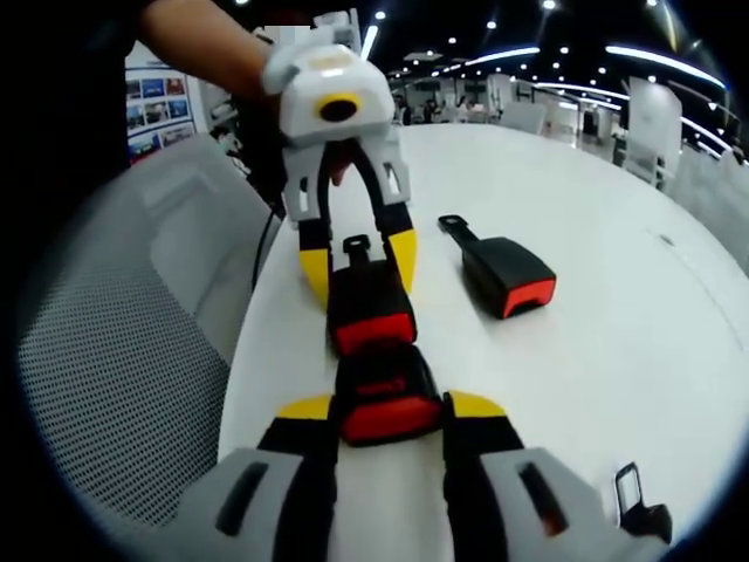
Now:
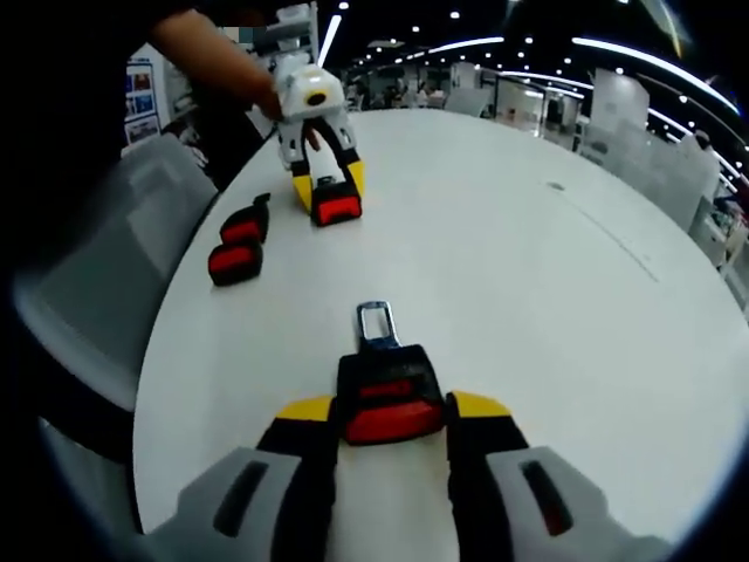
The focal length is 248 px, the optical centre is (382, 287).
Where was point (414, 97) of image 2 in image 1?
[455, 111]
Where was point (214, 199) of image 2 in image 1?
[271, 230]
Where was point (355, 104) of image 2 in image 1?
[396, 118]
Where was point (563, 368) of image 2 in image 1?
out of view
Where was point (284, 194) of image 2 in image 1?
hidden
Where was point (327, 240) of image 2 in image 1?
[517, 350]
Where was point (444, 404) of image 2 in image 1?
on the gripper
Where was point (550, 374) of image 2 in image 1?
out of view
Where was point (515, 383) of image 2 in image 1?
out of view
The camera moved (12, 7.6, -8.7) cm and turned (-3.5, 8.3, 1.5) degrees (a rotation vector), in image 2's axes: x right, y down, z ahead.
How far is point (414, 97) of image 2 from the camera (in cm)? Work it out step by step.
Match in image 1: (455, 111)
Lens distortion: too large to triangulate
Depth ~ 435.5 cm
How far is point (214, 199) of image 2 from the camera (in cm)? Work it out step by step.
Match in image 1: (271, 230)
Lens distortion: too large to triangulate
Depth ~ 37.6 cm
